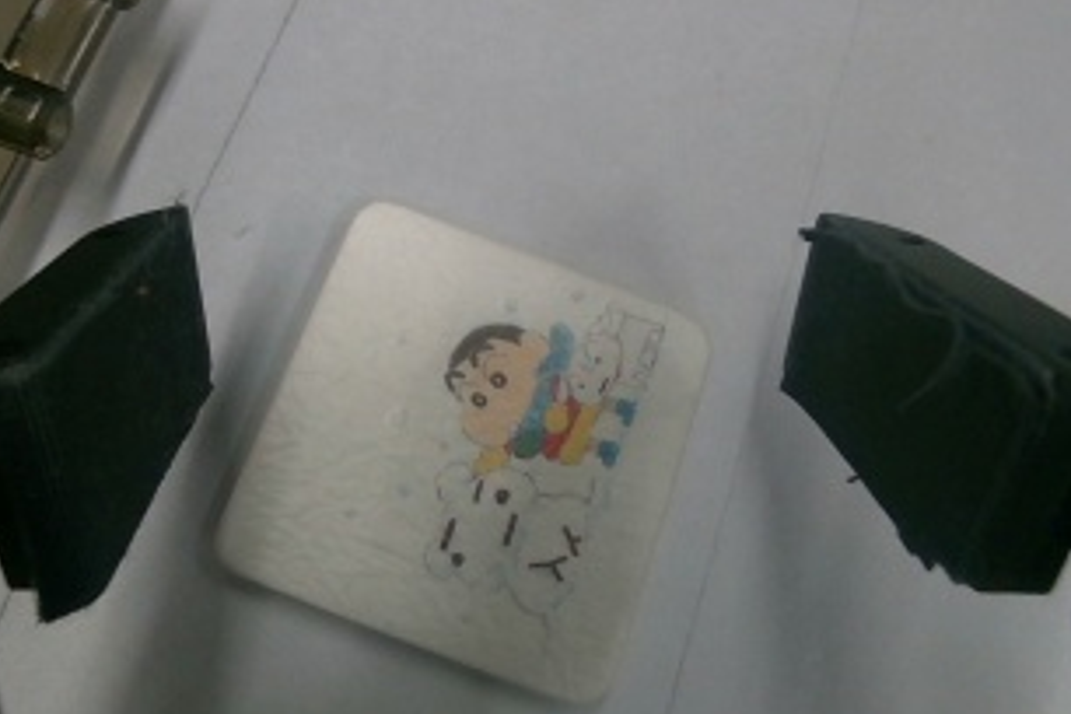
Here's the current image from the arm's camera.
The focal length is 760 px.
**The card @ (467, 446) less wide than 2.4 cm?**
nope

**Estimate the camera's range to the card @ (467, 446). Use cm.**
That's 11.0 cm.

